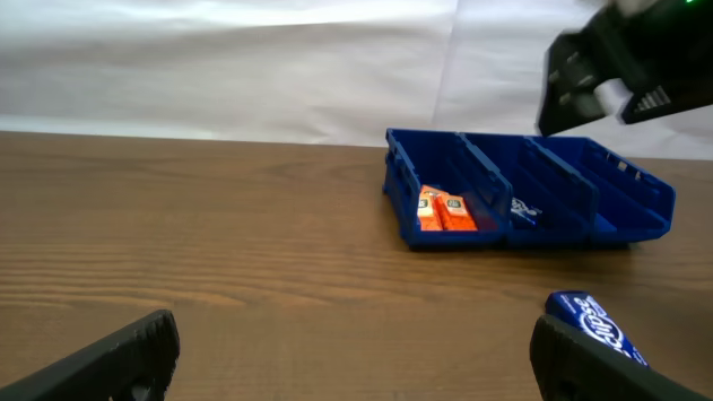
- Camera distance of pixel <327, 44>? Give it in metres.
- roughly 0.527 m
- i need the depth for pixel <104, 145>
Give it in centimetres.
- roughly 53.1 cm
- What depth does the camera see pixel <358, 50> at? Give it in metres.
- roughly 0.536 m
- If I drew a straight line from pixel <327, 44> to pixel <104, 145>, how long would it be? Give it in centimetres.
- roughly 36.2 cm
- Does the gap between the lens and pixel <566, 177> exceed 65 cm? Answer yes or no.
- no
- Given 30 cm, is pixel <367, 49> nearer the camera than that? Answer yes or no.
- no
